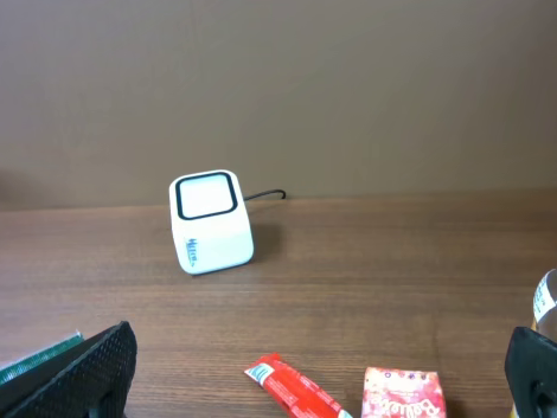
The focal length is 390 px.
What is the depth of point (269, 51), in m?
0.55
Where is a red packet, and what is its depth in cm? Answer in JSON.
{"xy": [402, 392], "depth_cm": 26.6}
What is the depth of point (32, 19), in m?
0.55
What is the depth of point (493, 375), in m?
0.30
